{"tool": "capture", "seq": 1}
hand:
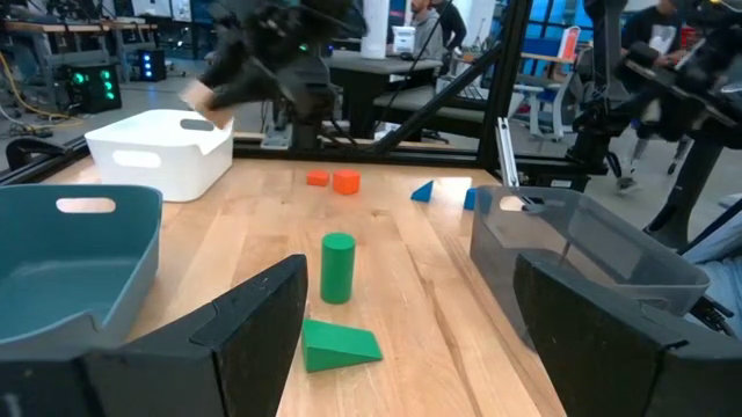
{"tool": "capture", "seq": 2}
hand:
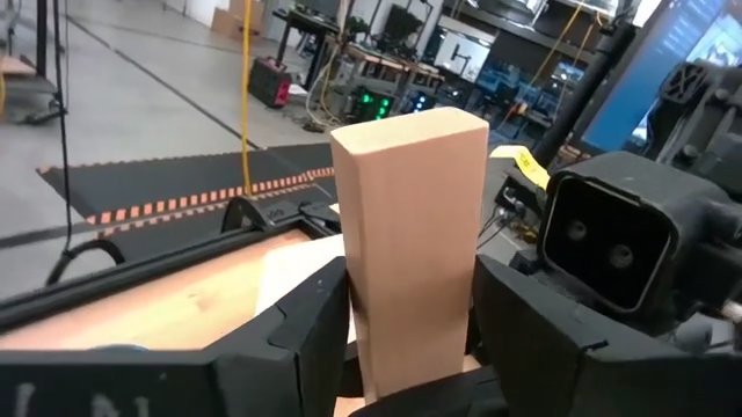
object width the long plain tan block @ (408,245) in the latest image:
32 millimeters
